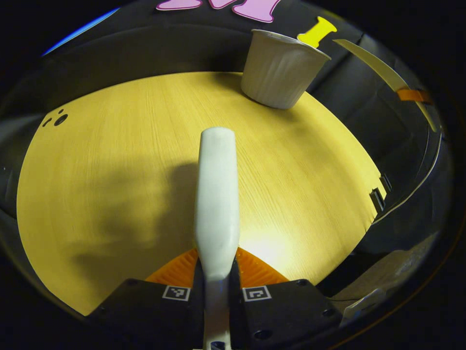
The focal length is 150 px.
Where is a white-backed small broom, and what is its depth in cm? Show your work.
Location: (217, 194)
Edges: (194, 238), (239, 238)
Apparent span = 239 − 194 = 45 px
Actual span ≈ 3.3 cm
Depth = focal length × actual span ÷ apparent span = 150 × 3.3 ÷ 45 = 11.0 cm
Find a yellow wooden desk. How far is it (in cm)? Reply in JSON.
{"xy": [108, 160], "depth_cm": 20.2}
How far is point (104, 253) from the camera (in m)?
0.147
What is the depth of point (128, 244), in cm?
16.0
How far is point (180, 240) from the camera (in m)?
0.175
